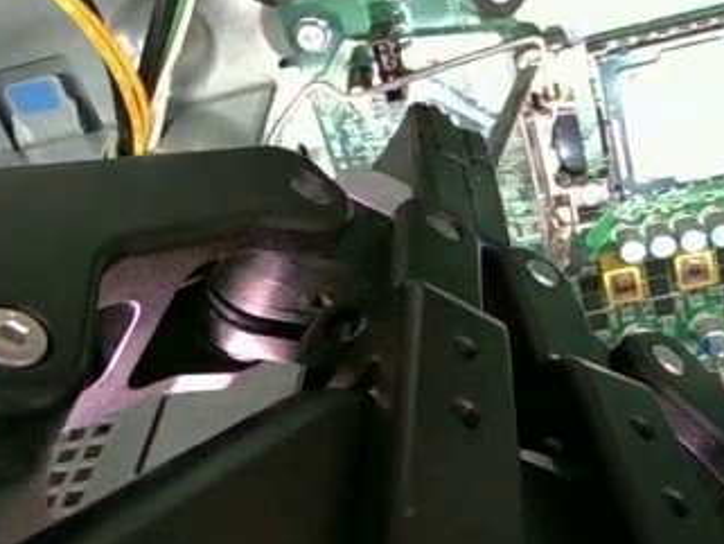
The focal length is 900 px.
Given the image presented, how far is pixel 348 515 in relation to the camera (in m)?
0.076

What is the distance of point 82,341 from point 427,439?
0.031 m

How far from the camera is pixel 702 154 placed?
207 millimetres

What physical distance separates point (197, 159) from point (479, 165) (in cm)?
6.2

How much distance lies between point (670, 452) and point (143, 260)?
2.30 inches

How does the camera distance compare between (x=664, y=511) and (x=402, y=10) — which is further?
(x=402, y=10)

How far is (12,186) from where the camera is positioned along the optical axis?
0.289 ft

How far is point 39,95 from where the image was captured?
228 mm

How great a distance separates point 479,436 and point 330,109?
0.472ft

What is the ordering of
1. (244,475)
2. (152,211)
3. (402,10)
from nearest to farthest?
1. (244,475)
2. (152,211)
3. (402,10)

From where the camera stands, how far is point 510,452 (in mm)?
84

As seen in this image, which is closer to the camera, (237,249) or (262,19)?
(237,249)

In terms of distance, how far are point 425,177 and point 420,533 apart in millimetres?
76

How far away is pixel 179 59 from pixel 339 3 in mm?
45

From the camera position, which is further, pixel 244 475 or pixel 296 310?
pixel 296 310

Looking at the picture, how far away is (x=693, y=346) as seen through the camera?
0.815 feet

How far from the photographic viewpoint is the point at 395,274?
4.30 inches

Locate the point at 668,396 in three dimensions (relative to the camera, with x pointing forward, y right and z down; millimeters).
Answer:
(115, 39, 16)

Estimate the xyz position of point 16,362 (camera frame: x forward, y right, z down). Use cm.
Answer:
(7.0, -2.7, 0.7)

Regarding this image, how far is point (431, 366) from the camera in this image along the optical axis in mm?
89

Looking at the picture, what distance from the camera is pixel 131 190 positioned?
3.79 inches

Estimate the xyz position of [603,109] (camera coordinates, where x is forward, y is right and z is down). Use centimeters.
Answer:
(20.6, 5.6, -3.8)

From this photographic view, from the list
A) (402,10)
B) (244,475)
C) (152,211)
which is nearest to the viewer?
(244,475)
